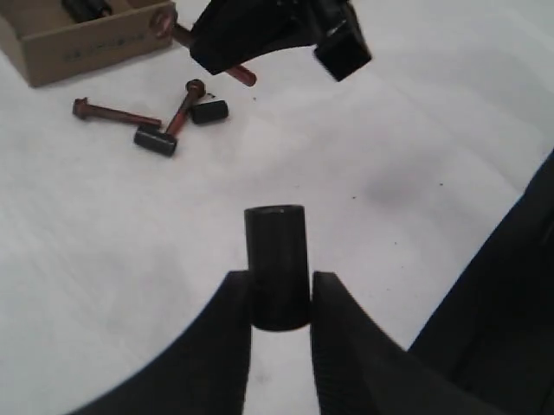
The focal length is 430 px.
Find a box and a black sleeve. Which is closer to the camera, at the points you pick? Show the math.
Box: pixel (86, 42), depth: about 40.3 cm
Black sleeve: pixel (278, 259), depth: about 11.6 cm
Compare the depths: 11.6 < 40.3
Closer: black sleeve
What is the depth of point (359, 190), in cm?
43.7
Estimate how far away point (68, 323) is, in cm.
30.9
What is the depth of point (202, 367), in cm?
7.2
